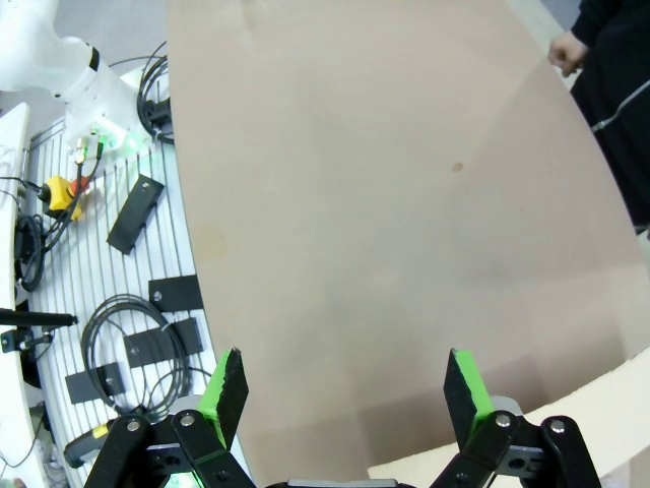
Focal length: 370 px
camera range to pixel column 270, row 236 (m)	0.451
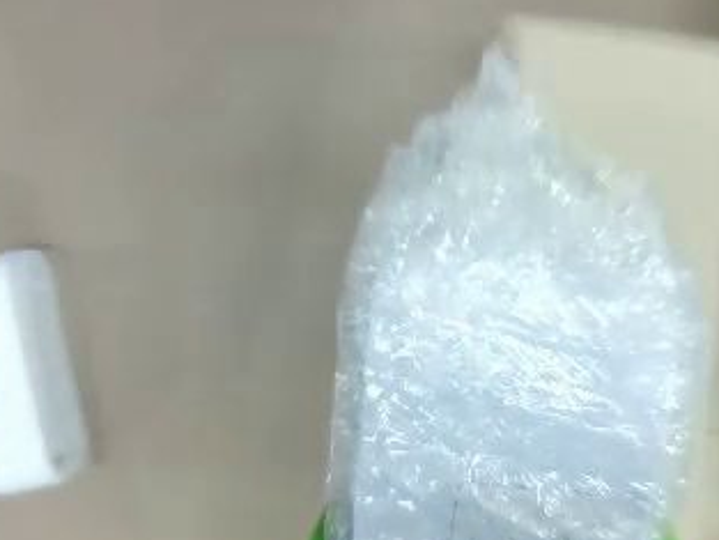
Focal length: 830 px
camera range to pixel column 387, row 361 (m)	0.115
